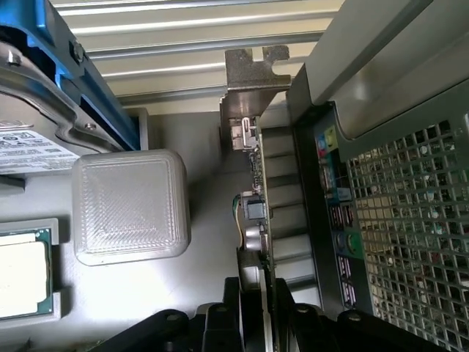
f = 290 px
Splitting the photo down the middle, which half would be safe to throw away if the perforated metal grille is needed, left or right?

Left.

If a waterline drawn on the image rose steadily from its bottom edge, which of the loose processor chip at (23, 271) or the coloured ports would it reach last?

The coloured ports.

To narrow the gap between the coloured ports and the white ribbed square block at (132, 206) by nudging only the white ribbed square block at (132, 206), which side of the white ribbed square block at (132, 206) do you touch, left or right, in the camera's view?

Left.

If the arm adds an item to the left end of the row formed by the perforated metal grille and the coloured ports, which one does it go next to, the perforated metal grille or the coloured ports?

The coloured ports.

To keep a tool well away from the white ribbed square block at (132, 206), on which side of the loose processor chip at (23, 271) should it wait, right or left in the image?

Left.

